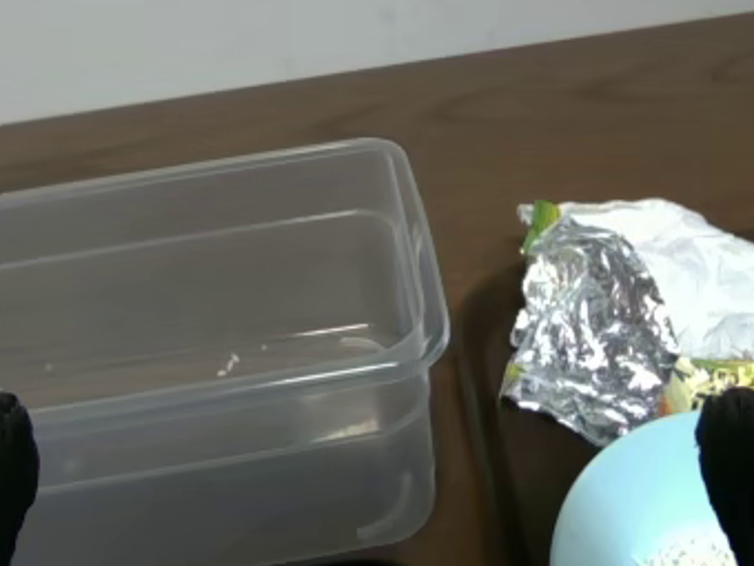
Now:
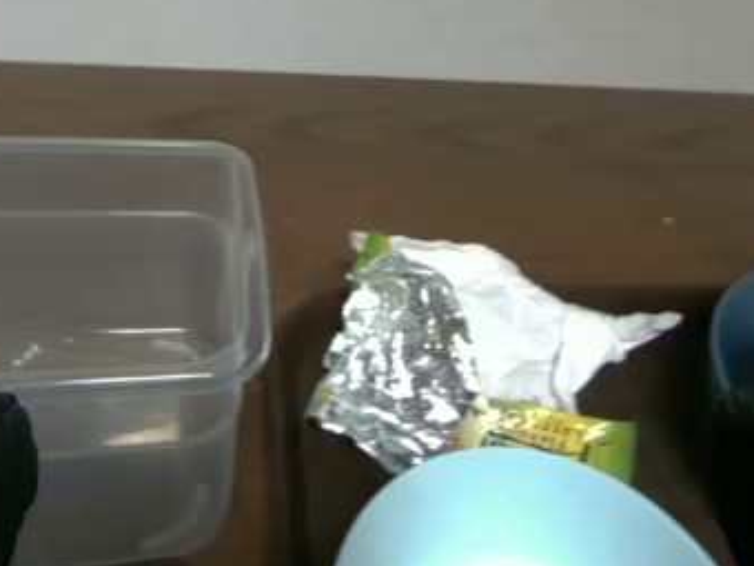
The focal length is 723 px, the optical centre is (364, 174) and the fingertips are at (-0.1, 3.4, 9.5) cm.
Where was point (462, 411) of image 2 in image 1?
[665, 376]
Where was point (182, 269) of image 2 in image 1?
[355, 266]
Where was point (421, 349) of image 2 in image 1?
[610, 316]
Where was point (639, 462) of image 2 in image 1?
out of view
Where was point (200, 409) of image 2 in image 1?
[394, 398]
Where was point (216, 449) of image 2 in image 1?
[414, 436]
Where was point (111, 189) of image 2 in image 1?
[277, 200]
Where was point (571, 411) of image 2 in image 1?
out of view
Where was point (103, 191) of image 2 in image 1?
[269, 203]
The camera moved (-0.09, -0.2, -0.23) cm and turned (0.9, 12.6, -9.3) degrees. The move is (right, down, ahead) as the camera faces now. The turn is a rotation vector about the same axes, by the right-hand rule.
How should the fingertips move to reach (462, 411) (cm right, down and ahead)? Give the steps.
Same point in image 1: (665, 376)
Lens distortion: small
With the camera's turn undone = (665, 376) rotated by (-0.9, -12.6, 9.3) degrees = (459, 407)
Shift in y = 407 - 411 = -4 px, too small to triangulate
Depth ≈ 29.6 cm
Right of the camera = (x - centre x) × depth / focal length = (462 - 364) × 29.6 / 723 = 4.0 cm
Down from the camera = (y - centre y) × depth / focal length = (411 - 174) × 29.6 / 723 = 9.7 cm
From the fingertips = (right, down, depth) - fingertips = (4.0, 9.7, 29.6) - (-0.1, 3.4, 9.5) = (4.1, 6.3, 20.1) cm
Between the fingers? no
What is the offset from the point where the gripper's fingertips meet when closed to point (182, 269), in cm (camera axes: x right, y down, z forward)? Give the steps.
Same point in image 1: (355, 266)
Lens distortion: small
With the camera's turn undone = (355, 266) rotated by (-0.9, -12.6, 9.3) degrees = (177, 265)
Shift in x = 177 - 182 = -5 px, too small to triangulate
Depth ≈ 32.2 cm
Right of the camera = (x - centre x) × depth / focal length = (182 - 364) × 32.2 / 723 = -8.1 cm
Down from the camera = (y - centre y) × depth / focal length = (269 - 174) × 32.2 / 723 = 4.2 cm
From the fingertips = (right, down, depth) - fingertips = (-8.1, 4.2, 32.2) - (-0.1, 3.4, 9.5) = (-8.0, 0.8, 22.7) cm
Between the fingers? no
